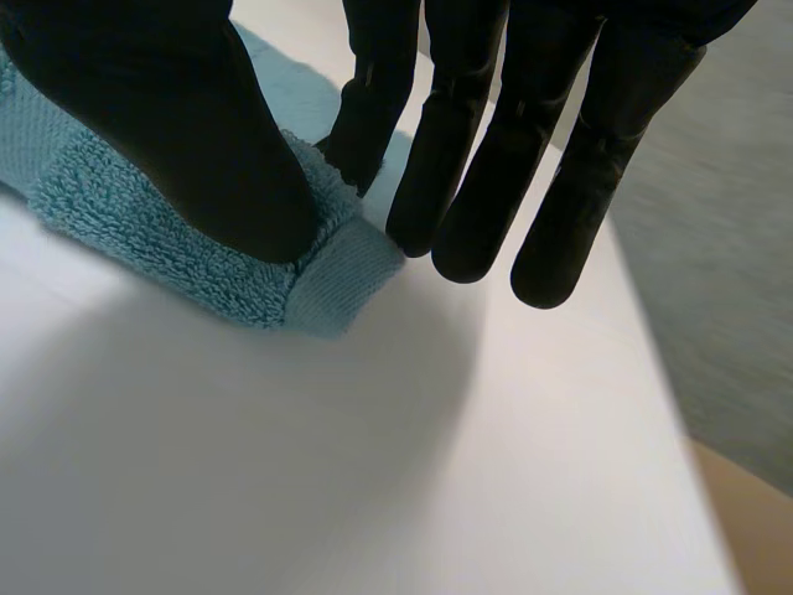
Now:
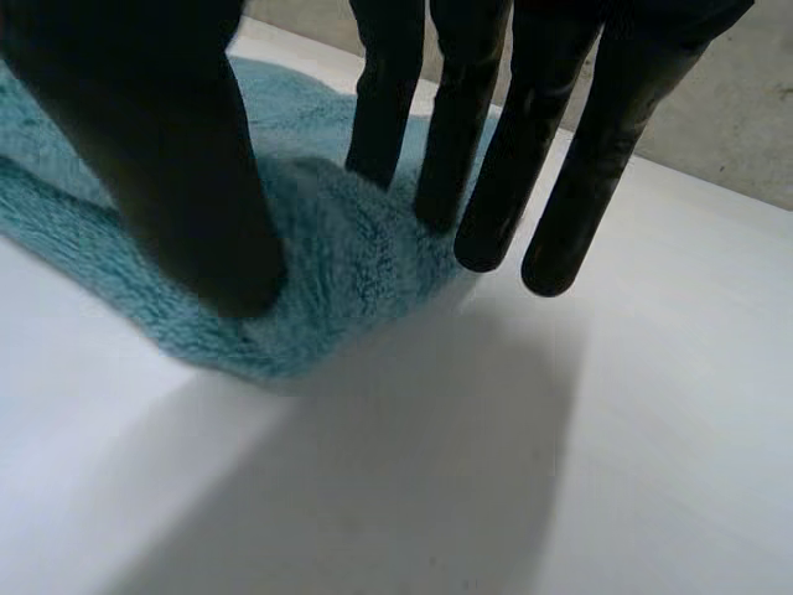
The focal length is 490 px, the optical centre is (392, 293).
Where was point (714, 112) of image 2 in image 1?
out of view
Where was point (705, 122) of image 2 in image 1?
out of view
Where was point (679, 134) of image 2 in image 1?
out of view
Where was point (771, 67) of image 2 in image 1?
out of view
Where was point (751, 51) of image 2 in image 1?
out of view
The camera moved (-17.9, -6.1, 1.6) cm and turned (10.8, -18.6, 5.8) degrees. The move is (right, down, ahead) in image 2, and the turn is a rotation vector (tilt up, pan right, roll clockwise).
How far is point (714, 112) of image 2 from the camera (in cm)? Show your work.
In image 1: out of view, so can't triangulate
Depth by eye ≈ 53.2 cm
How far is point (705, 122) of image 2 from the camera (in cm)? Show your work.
In image 1: out of view, so can't triangulate
Depth by eye ≈ 53.9 cm
